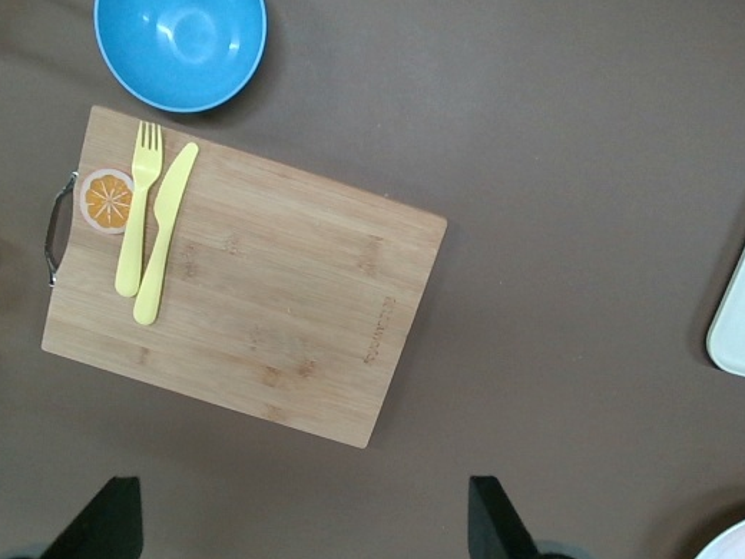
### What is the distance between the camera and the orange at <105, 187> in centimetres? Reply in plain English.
Looking through the camera, the orange at <105, 187> is about 49 cm away.

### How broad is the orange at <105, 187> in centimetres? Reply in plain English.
In reality, the orange at <105, 187> is 4 cm wide.

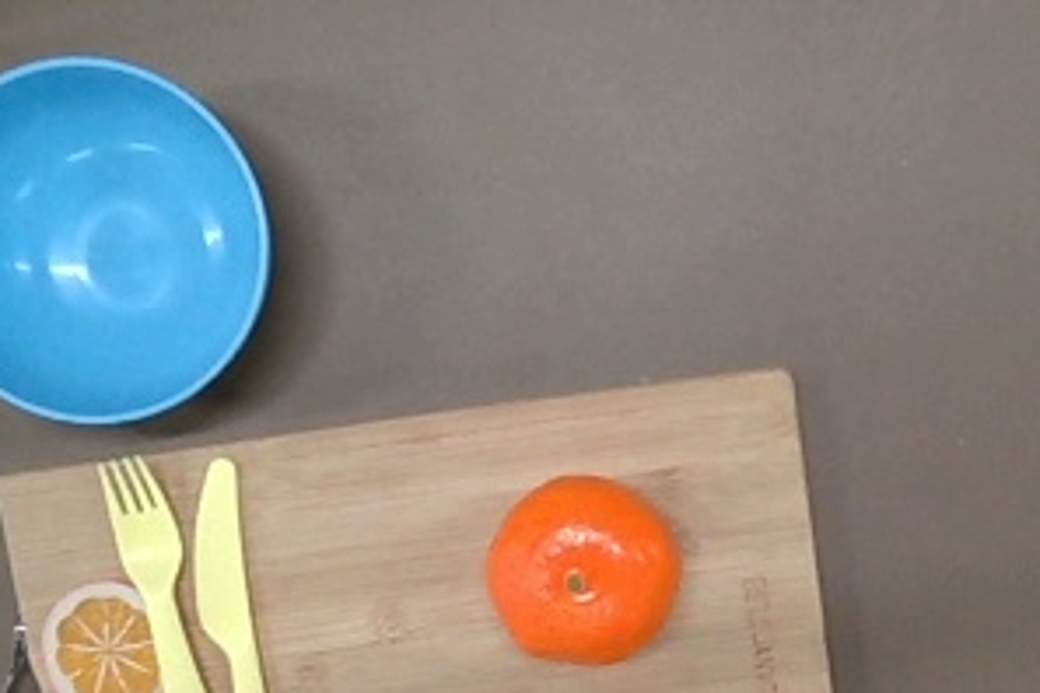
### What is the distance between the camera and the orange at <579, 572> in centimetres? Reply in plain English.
Looking through the camera, the orange at <579, 572> is about 50 cm away.

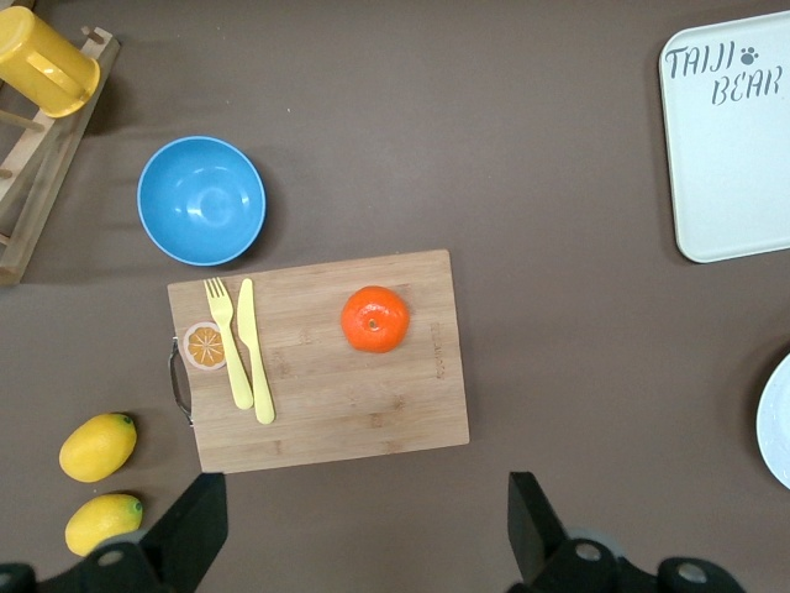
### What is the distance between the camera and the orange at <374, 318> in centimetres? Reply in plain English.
Looking through the camera, the orange at <374, 318> is about 50 cm away.

